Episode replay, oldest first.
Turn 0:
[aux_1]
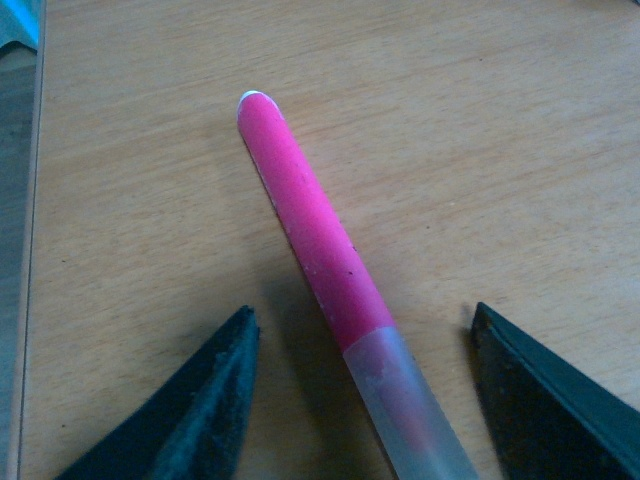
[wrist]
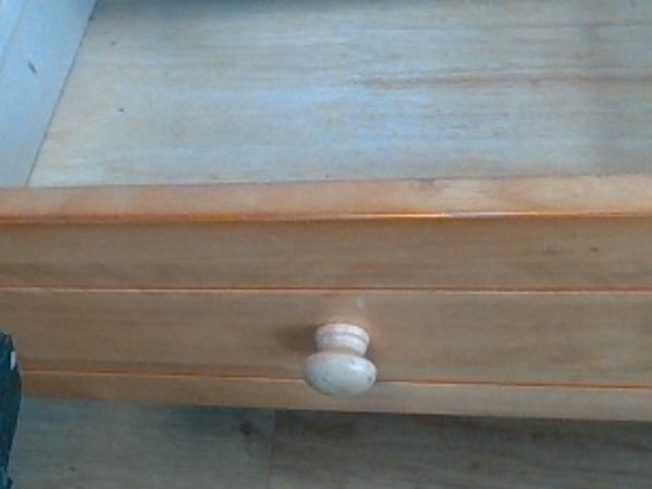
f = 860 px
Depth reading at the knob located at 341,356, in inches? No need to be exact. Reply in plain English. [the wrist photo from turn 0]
I'd say 11 in.
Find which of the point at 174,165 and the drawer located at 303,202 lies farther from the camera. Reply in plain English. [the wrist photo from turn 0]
It's the point at 174,165.
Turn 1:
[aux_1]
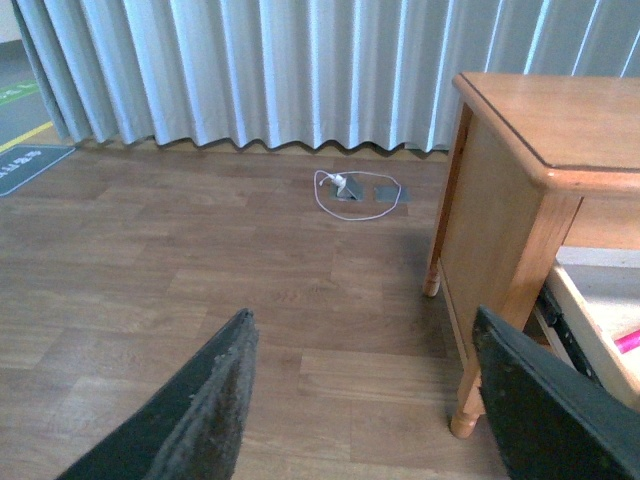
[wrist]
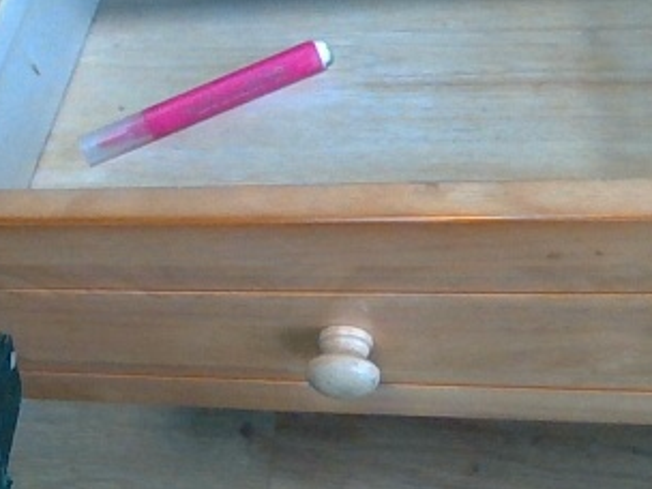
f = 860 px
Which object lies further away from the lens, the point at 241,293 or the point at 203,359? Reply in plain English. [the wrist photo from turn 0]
The point at 203,359 is farther.
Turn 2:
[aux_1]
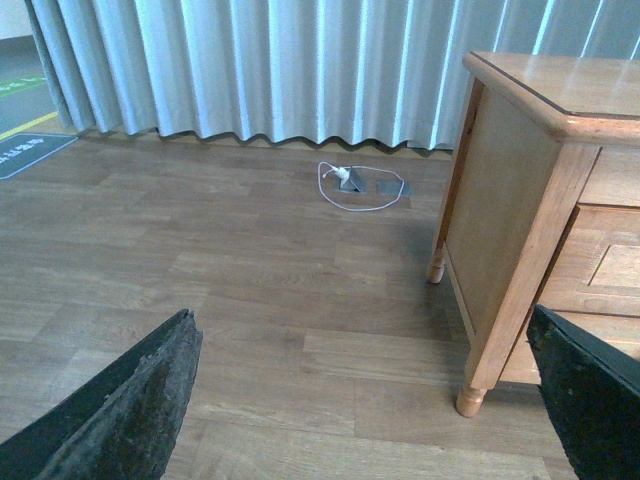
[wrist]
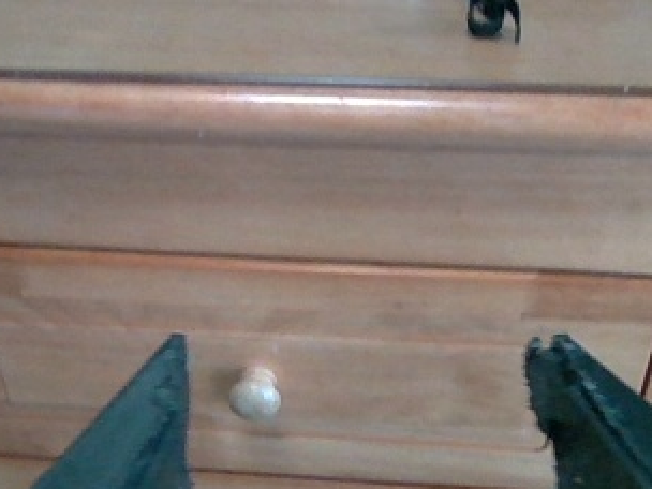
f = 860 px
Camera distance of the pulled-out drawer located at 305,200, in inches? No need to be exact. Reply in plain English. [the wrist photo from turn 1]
Estimated at 10 in.
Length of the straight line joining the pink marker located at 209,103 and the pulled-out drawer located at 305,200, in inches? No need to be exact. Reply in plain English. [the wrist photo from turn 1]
Roughly 7 in in a straight line.
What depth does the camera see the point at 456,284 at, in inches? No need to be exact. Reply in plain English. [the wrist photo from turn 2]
16 in or so.
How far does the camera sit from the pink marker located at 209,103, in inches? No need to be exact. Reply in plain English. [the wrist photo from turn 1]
Approximately 16 in.
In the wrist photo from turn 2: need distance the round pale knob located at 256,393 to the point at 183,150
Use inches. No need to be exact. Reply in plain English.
I get 5 in.
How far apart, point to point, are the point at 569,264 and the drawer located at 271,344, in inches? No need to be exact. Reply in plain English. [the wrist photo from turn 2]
Estimated: 6 in.
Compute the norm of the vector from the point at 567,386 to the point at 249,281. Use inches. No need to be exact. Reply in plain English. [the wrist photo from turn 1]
It comes to 5 in.
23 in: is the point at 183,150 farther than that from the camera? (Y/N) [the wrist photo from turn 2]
N
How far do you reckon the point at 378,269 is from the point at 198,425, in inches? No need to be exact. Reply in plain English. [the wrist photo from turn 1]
Around 18 in, point to point.
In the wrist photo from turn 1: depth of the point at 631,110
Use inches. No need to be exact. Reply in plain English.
About 15 in.
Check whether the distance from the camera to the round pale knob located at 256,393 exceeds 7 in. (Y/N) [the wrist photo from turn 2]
Y
